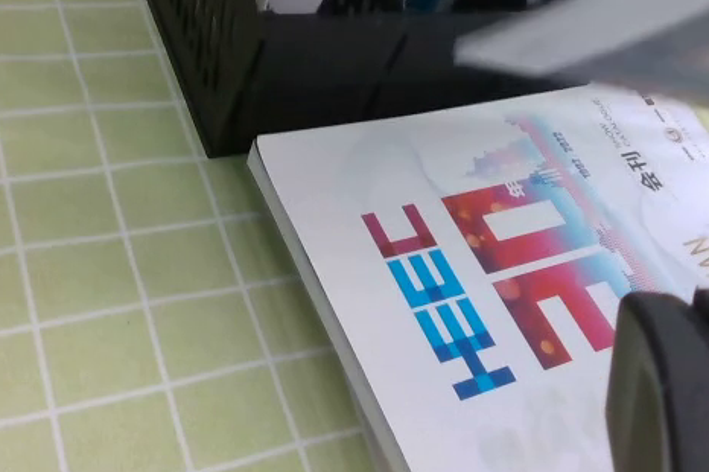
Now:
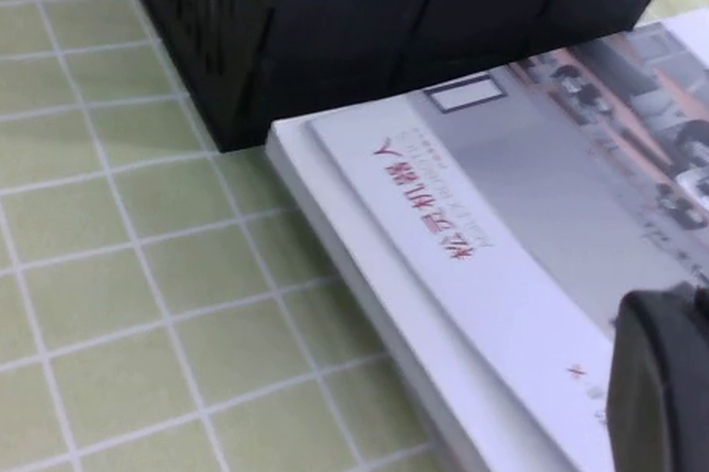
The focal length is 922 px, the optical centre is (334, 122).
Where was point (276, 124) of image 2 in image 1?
[259, 138]
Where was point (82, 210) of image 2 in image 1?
[81, 201]
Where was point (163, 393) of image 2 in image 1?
[136, 367]
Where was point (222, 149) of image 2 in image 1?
[210, 155]
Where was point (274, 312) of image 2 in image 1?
[241, 306]
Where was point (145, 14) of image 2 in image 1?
[155, 25]
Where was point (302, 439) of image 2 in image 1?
[252, 418]
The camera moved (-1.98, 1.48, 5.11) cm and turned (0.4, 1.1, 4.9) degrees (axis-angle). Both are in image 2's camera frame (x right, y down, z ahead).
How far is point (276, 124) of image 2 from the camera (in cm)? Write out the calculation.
In image 1: (259, 138)
Lens distortion: small
Without the rotation = (259, 138) rotated by (-0.4, -1.1, -4.9) degrees = (243, 152)
Disparity in x = 243 - 276 = -33 px
Pixels from centre = 243 - 334 = -91 px
Depth = (focal length * move right - pixels from centre * move ahead) / disparity = (922 * (-1.98) - (-91) * 5.11) / (-33) = (-1825.56 - (-465.01)) / (-33) = -1360.55 / (-33) = 41.2 cm
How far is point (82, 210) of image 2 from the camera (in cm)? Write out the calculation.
In image 1: (81, 201)
Lens distortion: small
Without the rotation = (81, 201) rotated by (-0.4, -1.1, -4.9) degrees = (70, 230)
Disparity in y = 230 - 210 = 20 px
Pixels from centre = 230 - 122 = 108 px
Depth = (focal length * move down - pixels from centre * move ahead) / disparity = (922 * 1.48 - 108 * 5.11) / 20 = (1364.56 - 551.88) / 20 = 812.68 / 20 = 40.6 cm
